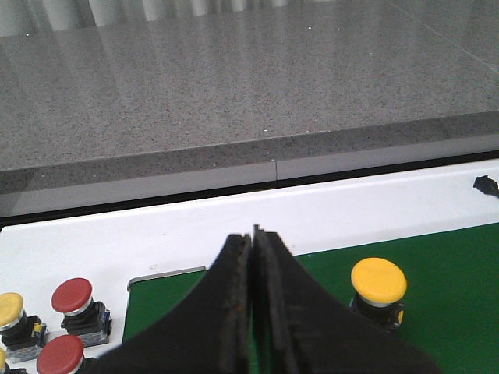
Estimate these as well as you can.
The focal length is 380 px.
Q: If the red button located at column 61, row 356 were shoved to the right across the picture, would it head toward the middle or the edge?
A: the middle
Q: If the red button located at column 61, row 356 were shoved straight away from the yellow button located at column 378, row 280, which way would it slide in the camera's view, left or right?
A: left
